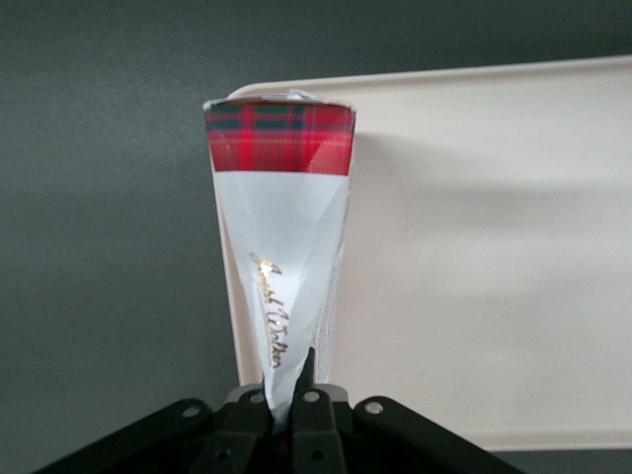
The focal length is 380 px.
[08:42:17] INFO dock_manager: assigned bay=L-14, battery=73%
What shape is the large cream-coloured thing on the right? Rectangular with rounded corners
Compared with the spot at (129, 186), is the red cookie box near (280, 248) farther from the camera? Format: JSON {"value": false}
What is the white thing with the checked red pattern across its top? It's a packet with gold script on its front.
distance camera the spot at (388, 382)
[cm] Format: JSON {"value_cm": 28.1}
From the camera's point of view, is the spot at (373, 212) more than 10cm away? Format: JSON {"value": true}
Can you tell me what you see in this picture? My black gripper is holding a white packet with a red tartan band and gold writing, with a cream tray on a dark grey-green surface behind it.
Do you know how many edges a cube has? A cube has 12 edges.
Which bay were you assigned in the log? I was assigned bay L-14.
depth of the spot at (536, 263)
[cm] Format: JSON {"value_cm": 25.7}
